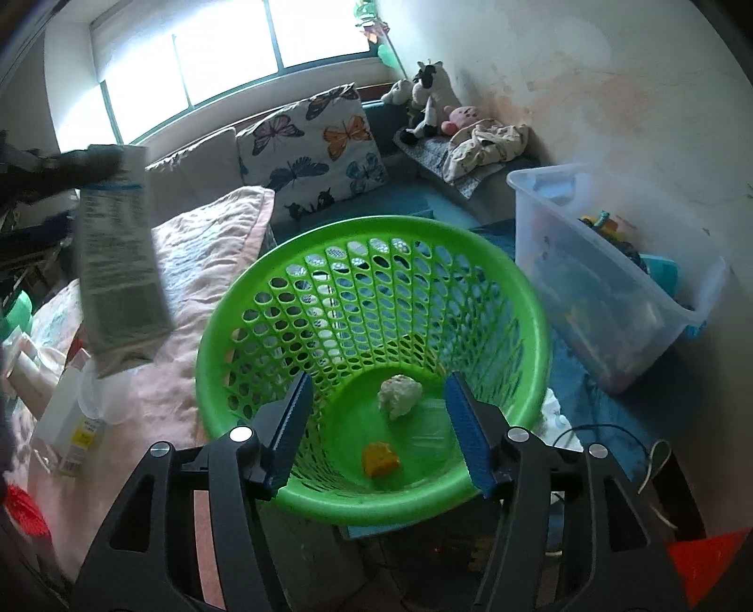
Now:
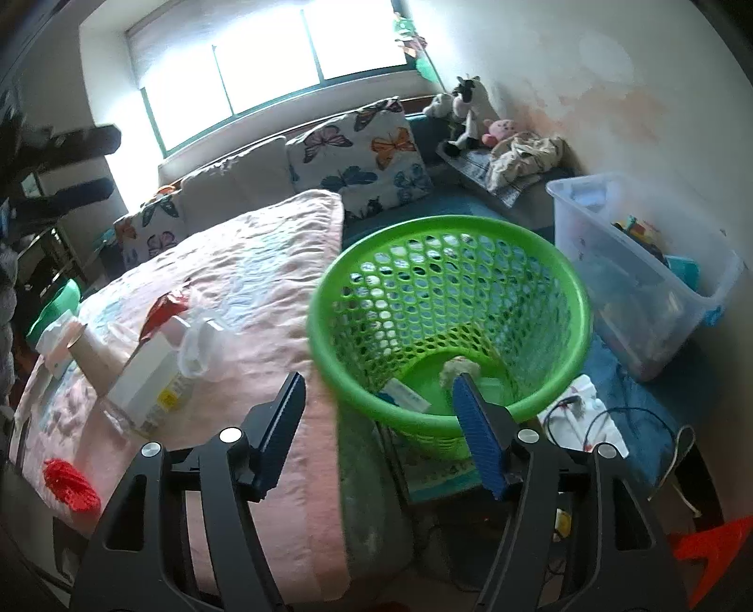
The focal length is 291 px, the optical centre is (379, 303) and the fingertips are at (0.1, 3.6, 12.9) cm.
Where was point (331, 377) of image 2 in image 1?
[211, 433]
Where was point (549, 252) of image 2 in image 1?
[496, 260]
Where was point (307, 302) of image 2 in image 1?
[202, 333]
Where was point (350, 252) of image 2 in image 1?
[256, 266]
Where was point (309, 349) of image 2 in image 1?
[195, 395]
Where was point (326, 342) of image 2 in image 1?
[214, 384]
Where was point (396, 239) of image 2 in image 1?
[313, 247]
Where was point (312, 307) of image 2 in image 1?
[204, 339]
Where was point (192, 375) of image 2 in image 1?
[97, 417]
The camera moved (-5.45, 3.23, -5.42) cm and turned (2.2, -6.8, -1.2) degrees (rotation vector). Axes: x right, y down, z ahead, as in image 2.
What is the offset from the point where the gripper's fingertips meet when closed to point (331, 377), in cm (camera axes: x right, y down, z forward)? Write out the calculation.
Same point in image 1: (211, 433)
Lens distortion: too large to triangulate
Depth by eye ≈ 21.3 cm
Right of the camera ≈ -3.6 cm
Down from the camera ≈ 5.6 cm
From the fingertips = (right, down, depth) − fingertips = (-3.6, 5.6, 21.3) − (0.1, 3.6, 12.9) = (-3.7, 2.0, 8.4) cm
Between the fingers? no
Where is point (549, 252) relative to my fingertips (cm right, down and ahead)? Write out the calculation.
Same point in image 1: (496, 260)
Lens distortion: too large to triangulate
Depth by eye ≈ 27.0 cm
Right of the camera ≈ 18.3 cm
Down from the camera ≈ -5.5 cm
From the fingertips = (right, down, depth) − fingertips = (18.3, -5.5, 27.0) − (0.1, 3.6, 12.9) = (18.2, -9.1, 14.1) cm
Between the fingers? no
